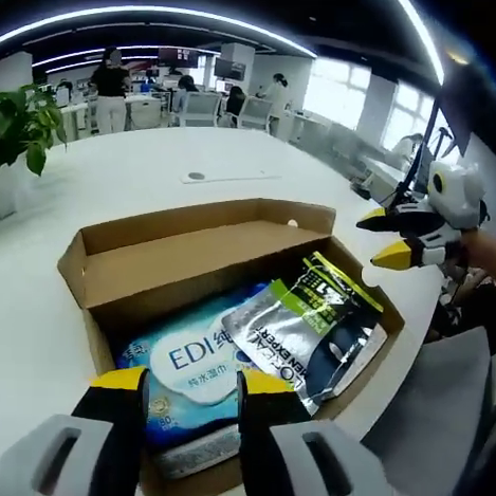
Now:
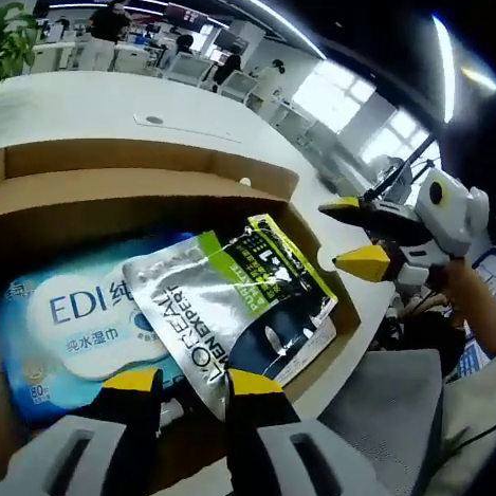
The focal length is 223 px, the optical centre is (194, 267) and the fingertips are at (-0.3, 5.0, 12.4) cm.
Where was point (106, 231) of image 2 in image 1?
[199, 295]
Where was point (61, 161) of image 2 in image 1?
[130, 235]
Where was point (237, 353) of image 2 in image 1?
[312, 366]
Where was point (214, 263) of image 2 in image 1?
[285, 304]
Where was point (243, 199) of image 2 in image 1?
[297, 247]
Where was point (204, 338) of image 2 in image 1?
[287, 360]
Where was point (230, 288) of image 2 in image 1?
[299, 319]
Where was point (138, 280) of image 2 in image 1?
[234, 328]
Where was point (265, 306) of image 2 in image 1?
[327, 328]
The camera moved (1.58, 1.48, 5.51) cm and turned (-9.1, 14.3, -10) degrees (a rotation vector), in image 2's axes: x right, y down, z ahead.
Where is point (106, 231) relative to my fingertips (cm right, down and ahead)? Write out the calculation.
Match in image 1: (199, 295)
Lens distortion: too large to triangulate
Estimated depth ≈ 14.7 cm
Right of the camera ≈ -6.2 cm
Down from the camera ≈ -2.6 cm
Offset = (right, down, depth) - fingertips = (-6.2, -2.6, 14.7) - (-0.3, 5.0, 12.4) = (-5.9, -7.6, 2.3) cm
If I closed now, would that point be between the fingertips? no
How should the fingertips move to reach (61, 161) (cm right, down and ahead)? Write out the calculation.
Match in image 1: (130, 235)
Lens distortion: too large to triangulate
Estimated depth ≈ 20.3 cm
Right of the camera ≈ -15.3 cm
Down from the camera ≈ -12.3 cm
Offset = (right, down, depth) - fingertips = (-15.3, -12.3, 20.3) - (-0.3, 5.0, 12.4) = (-15.0, -17.3, 7.9) cm
If I closed now, would that point be between the fingertips? no
